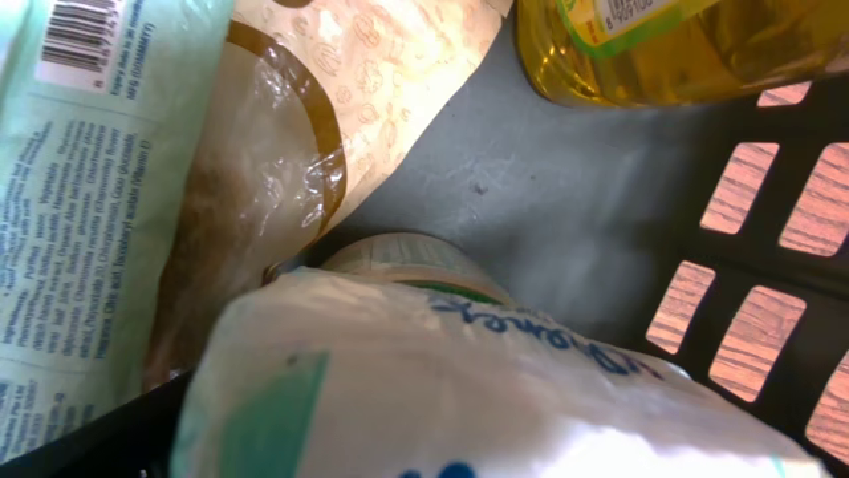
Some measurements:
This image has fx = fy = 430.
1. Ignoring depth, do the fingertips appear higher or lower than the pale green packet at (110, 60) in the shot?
lower
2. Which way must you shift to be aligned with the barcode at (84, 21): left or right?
left
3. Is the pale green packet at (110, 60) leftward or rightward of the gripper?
left
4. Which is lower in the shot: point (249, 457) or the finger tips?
point (249, 457)
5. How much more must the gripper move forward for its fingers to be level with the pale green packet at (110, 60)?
11 mm
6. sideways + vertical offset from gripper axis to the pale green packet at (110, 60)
left: 55 mm / up: 68 mm
